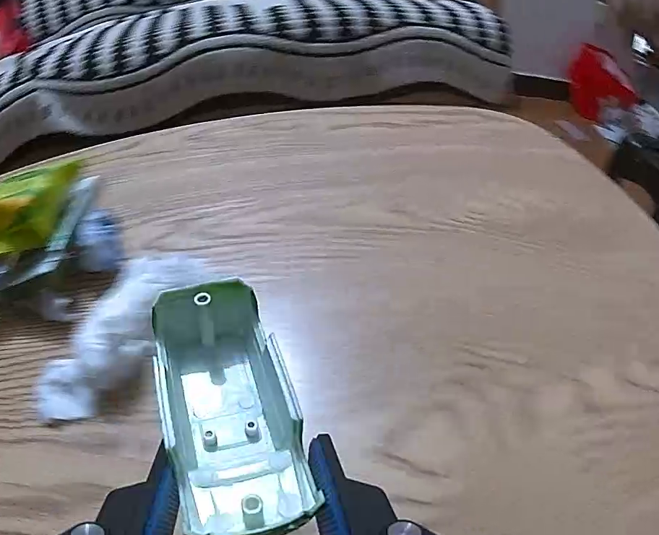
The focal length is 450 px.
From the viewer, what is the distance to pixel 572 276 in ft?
0.944

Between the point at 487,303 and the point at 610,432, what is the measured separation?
10.9cm

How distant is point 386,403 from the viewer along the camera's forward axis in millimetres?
212

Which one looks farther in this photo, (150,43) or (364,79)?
(364,79)

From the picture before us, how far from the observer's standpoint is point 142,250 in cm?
29.6

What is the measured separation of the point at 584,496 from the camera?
173 mm

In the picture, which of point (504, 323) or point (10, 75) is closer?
point (504, 323)

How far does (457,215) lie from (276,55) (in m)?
0.629

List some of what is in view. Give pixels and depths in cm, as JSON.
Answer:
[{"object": "pale green plastic shell", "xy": [226, 418], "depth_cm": 10.9}]

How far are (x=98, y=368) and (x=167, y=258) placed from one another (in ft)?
0.275

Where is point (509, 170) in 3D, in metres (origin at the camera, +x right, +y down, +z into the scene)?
(0.171, -0.095, 0.390)

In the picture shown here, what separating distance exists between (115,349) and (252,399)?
0.124 m

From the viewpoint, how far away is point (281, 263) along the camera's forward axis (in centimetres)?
28.6

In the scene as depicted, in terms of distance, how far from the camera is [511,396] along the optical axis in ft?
0.711

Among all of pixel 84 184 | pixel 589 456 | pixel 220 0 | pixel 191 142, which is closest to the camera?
pixel 589 456

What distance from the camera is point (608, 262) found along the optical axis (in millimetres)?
304

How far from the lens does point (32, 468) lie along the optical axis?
0.565 feet

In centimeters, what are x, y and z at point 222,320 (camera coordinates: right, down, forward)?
(-3.2, 1.6, 13.1)
